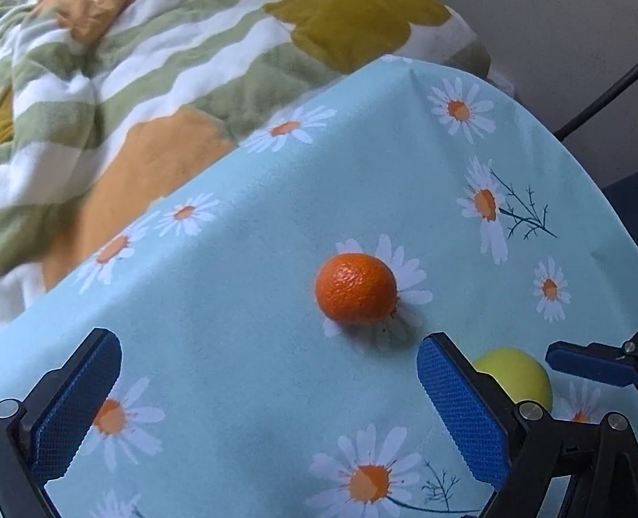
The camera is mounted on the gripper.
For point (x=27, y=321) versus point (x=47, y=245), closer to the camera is point (x=27, y=321).
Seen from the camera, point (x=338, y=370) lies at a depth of 168 mm.
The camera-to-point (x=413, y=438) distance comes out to 164 mm.
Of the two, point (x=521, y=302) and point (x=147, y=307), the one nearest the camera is point (x=147, y=307).
